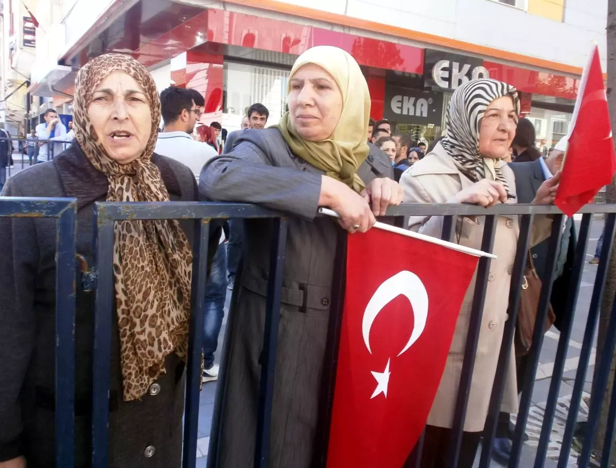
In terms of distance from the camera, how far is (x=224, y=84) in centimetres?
1016

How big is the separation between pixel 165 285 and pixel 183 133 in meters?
2.44

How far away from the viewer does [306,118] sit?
1.78m

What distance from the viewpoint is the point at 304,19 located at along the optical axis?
948cm

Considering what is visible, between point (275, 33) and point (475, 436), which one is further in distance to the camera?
point (275, 33)

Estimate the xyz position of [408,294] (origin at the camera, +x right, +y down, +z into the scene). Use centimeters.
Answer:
(33, 19, 161)

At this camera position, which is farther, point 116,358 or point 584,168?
point 584,168

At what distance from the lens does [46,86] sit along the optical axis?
20.8 meters

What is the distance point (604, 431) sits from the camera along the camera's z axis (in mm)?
2980

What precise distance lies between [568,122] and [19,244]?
58.7 feet

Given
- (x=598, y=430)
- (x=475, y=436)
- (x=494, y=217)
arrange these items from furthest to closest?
1. (x=598, y=430)
2. (x=475, y=436)
3. (x=494, y=217)

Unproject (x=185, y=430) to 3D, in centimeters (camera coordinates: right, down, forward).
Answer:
(-34, 55, 139)

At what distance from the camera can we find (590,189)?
6.46ft

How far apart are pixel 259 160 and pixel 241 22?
7.84 meters

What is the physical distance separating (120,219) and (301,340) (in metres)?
0.78

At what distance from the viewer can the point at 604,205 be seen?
7.12 feet

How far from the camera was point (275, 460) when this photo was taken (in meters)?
1.72

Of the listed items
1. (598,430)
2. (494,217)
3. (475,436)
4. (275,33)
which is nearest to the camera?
(494,217)

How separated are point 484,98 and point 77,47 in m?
13.6

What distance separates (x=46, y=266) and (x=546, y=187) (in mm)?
1924

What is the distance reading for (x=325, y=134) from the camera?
5.93 feet

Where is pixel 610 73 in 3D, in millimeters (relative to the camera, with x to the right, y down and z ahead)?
(1919, -1016, 3148)

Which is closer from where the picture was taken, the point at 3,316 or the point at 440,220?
the point at 3,316
